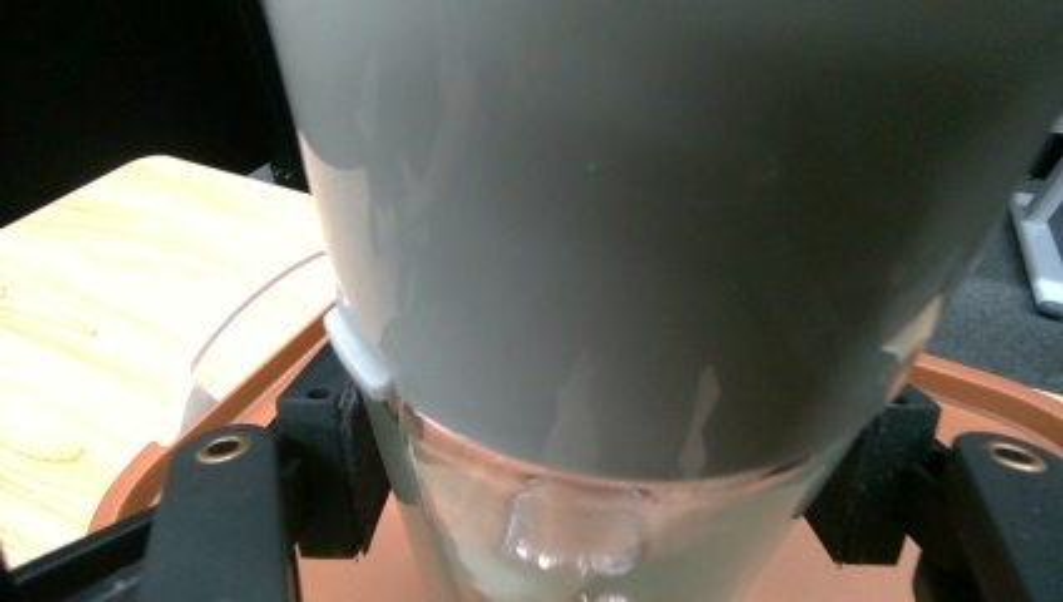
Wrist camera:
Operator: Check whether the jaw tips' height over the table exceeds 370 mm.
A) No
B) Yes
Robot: A
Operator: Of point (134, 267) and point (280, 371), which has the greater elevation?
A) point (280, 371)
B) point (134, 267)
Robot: A
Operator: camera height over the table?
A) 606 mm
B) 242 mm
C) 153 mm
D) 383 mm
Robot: B
